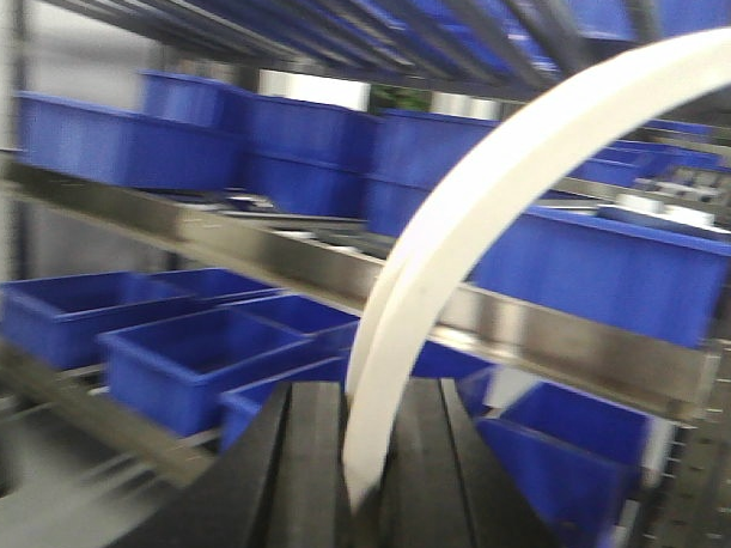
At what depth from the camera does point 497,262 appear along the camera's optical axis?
3.106 feet

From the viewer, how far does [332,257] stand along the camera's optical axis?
3.503ft

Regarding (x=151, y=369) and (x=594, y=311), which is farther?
(x=151, y=369)

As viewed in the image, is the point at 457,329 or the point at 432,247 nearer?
the point at 432,247

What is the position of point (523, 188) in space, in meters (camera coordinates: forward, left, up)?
(0.084, -0.022, 0.012)

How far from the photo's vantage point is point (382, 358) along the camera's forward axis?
9.0 centimetres

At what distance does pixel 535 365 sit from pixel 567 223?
22.1 cm

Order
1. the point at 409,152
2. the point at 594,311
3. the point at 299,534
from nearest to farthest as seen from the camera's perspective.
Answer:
the point at 299,534, the point at 594,311, the point at 409,152

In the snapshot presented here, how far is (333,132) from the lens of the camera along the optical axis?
1456mm

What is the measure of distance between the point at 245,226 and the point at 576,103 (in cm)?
113.0

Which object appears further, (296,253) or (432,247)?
(296,253)

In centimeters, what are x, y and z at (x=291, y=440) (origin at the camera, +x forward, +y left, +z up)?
(9.2, 1.1, -2.6)

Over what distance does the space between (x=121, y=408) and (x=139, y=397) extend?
2.46 inches

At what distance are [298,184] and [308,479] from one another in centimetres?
144.7

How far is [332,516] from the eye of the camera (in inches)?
3.05

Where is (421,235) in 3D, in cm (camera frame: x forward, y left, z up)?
(9.5, -0.9, 0.6)

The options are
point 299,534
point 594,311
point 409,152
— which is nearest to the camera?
point 299,534

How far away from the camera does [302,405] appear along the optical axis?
100 mm

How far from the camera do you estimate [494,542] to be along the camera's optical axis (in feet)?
0.225

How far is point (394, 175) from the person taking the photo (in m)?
1.352

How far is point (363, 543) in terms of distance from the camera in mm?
90

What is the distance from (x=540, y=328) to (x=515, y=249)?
4.94 inches
